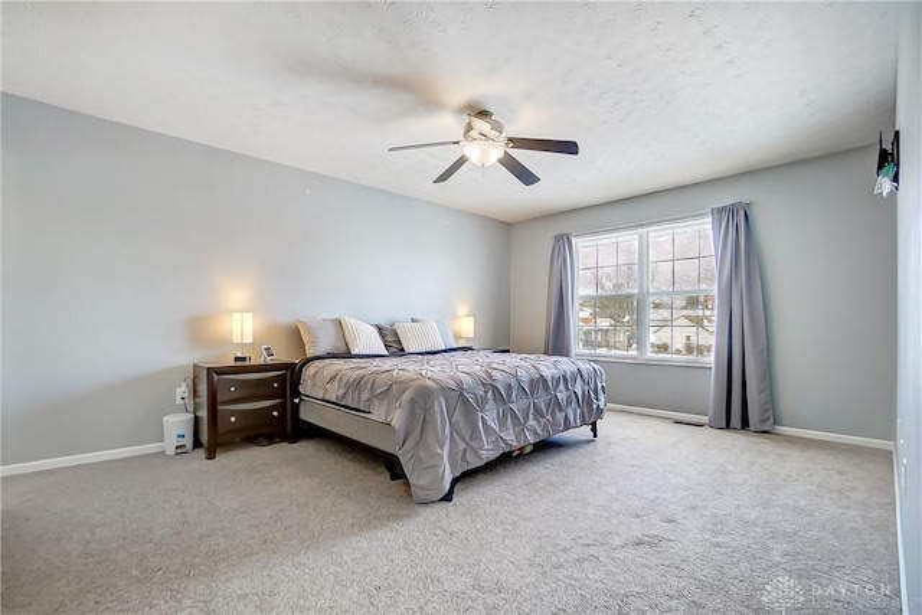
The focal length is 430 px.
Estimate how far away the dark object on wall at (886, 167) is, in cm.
222.7
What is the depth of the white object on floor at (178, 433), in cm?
339.8
